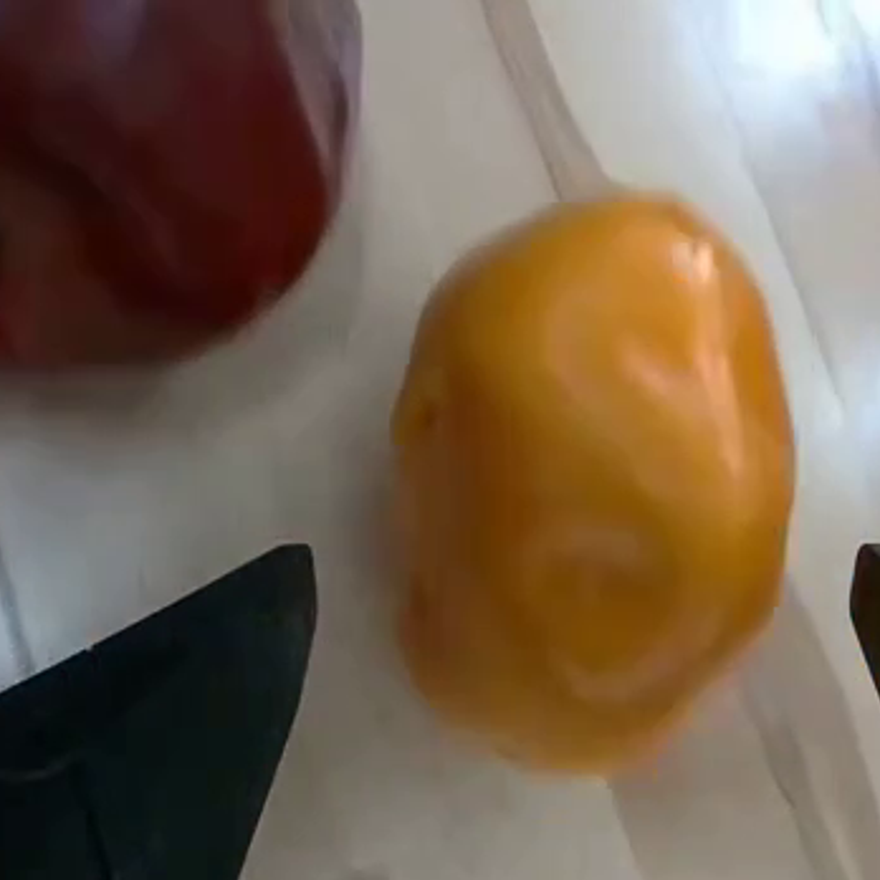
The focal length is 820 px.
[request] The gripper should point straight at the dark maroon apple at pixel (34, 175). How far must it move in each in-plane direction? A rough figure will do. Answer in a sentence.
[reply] 63mm to the left and 53mm up should do it.
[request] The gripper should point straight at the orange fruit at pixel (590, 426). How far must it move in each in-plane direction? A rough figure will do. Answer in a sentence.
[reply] 3mm to the left and 22mm up should do it.
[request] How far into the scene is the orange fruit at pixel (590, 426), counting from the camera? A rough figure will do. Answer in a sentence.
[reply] The camera is 103mm from the orange fruit at pixel (590, 426).
